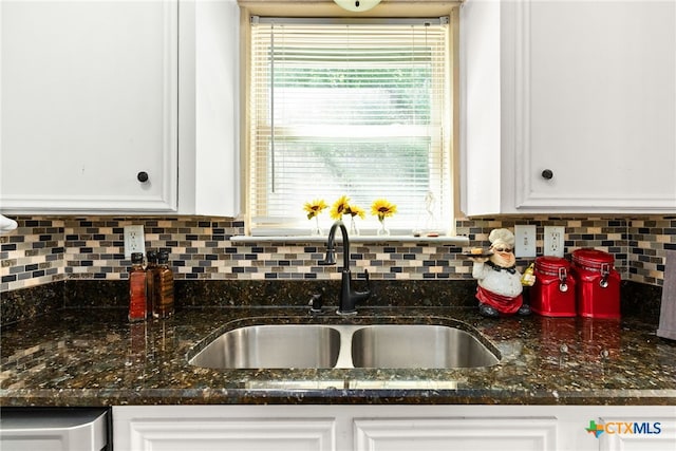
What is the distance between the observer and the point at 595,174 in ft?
3.83

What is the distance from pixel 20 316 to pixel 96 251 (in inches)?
12.9

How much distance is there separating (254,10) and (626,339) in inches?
70.2

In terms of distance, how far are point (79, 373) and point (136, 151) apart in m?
0.66

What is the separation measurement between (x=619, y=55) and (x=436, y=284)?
970mm

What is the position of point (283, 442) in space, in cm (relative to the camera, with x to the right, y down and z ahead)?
(-12, 49, 85)

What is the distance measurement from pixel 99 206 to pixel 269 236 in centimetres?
61

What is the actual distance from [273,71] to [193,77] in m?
0.48

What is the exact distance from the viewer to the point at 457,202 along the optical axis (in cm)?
154

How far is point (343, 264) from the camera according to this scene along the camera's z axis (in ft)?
4.76

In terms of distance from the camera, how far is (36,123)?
3.88ft

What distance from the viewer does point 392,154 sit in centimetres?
163

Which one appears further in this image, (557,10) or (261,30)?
(261,30)

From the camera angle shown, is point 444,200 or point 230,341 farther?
point 444,200

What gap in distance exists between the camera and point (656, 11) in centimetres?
116

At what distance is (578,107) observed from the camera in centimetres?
116

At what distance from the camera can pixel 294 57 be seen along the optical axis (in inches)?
63.7

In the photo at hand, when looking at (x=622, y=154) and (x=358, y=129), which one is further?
(x=358, y=129)

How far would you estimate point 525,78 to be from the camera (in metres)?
1.17

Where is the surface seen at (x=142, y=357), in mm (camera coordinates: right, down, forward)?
(-514, 346, 986)

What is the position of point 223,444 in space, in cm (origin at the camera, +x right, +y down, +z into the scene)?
(-26, 49, 85)
